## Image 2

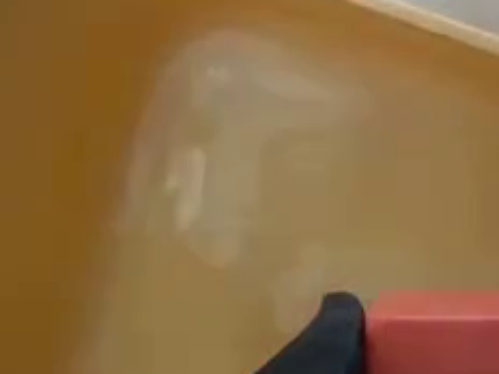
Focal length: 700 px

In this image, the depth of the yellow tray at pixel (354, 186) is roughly seventeen centimetres.
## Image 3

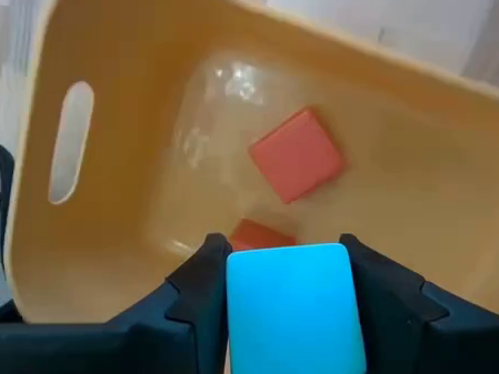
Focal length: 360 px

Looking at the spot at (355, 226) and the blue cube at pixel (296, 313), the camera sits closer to the blue cube at pixel (296, 313).
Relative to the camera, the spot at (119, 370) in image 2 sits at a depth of twenty centimetres.
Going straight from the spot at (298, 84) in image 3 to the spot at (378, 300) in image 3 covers twelve centimetres.
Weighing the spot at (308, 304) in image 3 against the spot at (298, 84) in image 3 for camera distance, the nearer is the spot at (308, 304) in image 3.
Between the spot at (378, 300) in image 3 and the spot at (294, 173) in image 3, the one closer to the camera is the spot at (378, 300) in image 3.
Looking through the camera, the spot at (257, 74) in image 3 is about eighteen centimetres away.
